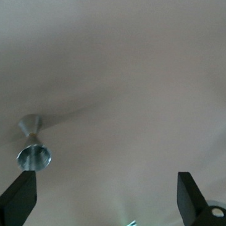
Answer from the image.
How far does the arm still need to advance before the fingertips are even with the steel jigger at (33,147)?
(A) 0.089 metres
(B) 0.191 metres
Answer: (B)
Please report the left/right offset of the steel jigger at (33,147) from the gripper.
(A) right 0.125 metres
(B) left 0.125 metres
Answer: (B)
